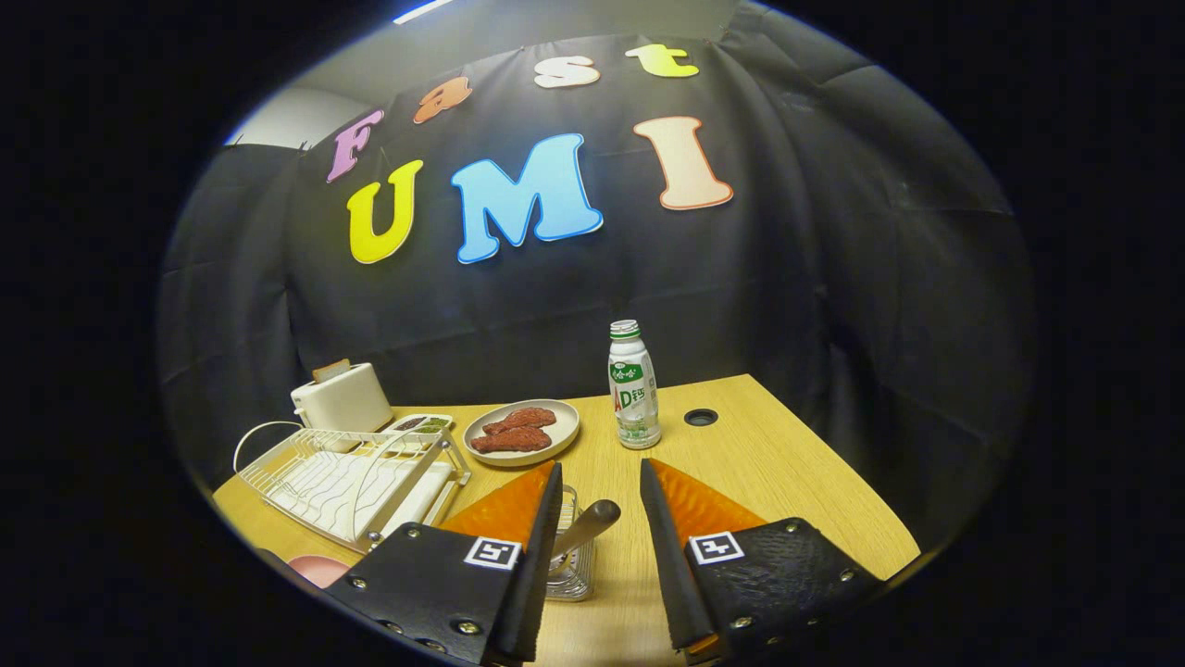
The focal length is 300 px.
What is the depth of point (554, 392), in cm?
66.1
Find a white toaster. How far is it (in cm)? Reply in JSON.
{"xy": [344, 398], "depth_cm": 44.0}
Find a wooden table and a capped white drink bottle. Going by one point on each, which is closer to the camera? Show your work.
Wooden table: at (760, 462), depth ~ 30.2 cm
Capped white drink bottle: at (633, 384), depth ~ 37.2 cm
Depths: 30.2 < 37.2
Answer: wooden table
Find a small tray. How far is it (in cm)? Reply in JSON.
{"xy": [421, 424], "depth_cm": 52.5}
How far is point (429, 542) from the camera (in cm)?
5.8
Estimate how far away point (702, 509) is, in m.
0.09
